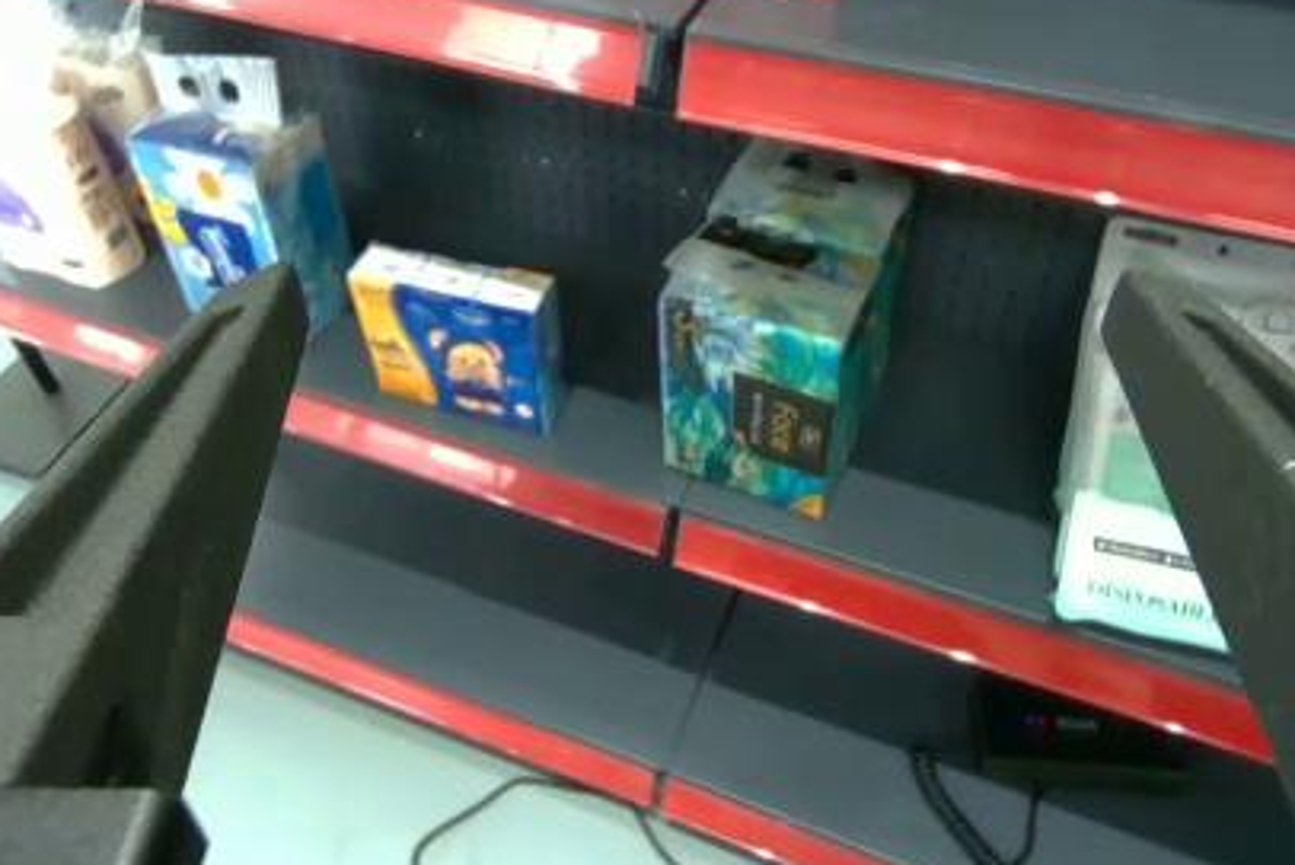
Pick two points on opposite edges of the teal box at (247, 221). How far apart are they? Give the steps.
Real size ≈ 15.1 cm
Edge pixels: (165, 244), (338, 197)
Size in the image = √((338 − 165)² + (244 − 197)²) = 179 px
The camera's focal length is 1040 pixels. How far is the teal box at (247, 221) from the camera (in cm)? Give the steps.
Depth = focal length × real size ÷ size in the image = 1040 × 15.1 ÷ 179 = 87.7 cm
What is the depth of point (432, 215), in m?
1.05
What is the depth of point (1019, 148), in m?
0.49
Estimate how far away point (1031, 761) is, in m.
1.00
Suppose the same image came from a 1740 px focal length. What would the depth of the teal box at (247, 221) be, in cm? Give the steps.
Depth = focal length × real size ÷ size in the image = 1740 × 15.1 ÷ 179 = 146.8 cm
